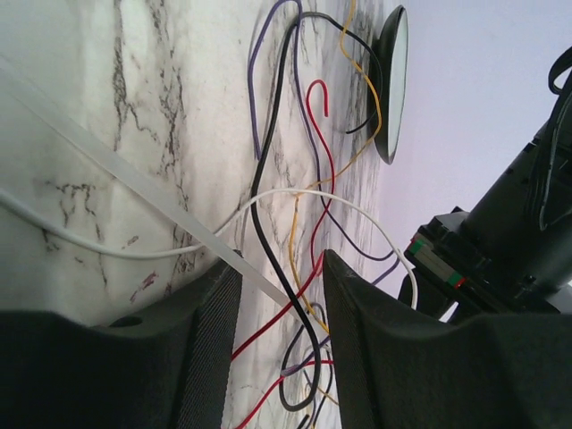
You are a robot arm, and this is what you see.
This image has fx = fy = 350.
**Question:** Give me the depth of the point at column 13, row 133.
**Answer:** approximately 66 millimetres

**Question:** Depth comparison between the point at column 530, row 279 and the point at column 30, row 16: which is farther?
**Answer:** the point at column 530, row 279

**Question:** Please tell me the depth of the point at column 157, row 40 as seen from the camera.
**Answer:** approximately 98 millimetres

**Question:** Give me the range from the camera to the point at column 372, row 345.
**Answer:** approximately 61 millimetres

**Question:** how far the point at column 157, row 40 from the point at column 530, row 279
**Answer:** approximately 186 millimetres

**Question:** The point at column 116, row 294 is how far from the point at column 30, row 16?
**Answer:** approximately 65 millimetres

**Question:** What distance separates the point at column 116, row 294 from the camera?
**Answer:** approximately 93 millimetres

**Question:** Compute the depth of the point at column 71, row 316 in camera coordinates.
**Answer:** approximately 81 millimetres

